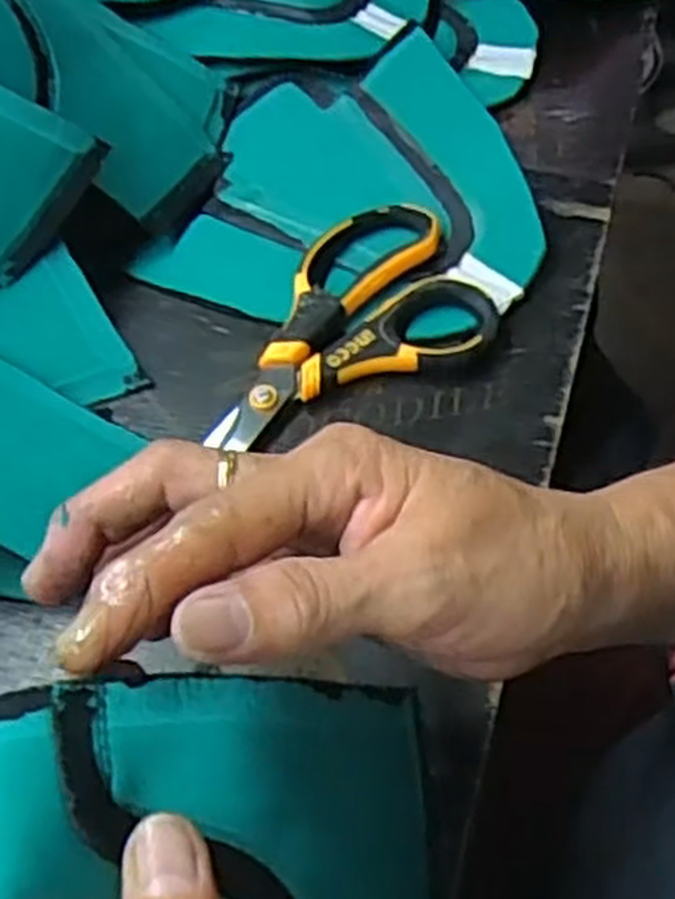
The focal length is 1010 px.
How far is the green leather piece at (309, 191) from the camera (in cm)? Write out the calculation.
Endpoints: (135, 262), (543, 259)
Physical size ~ 19.9 cm
Size in pixels = sqrt((543 - 135)**2 + (262 - 259)**2) = 408 px
Depth = focal length * physical size / size in pixels = 1010 * 19.9 / 408 = 49.3 cm
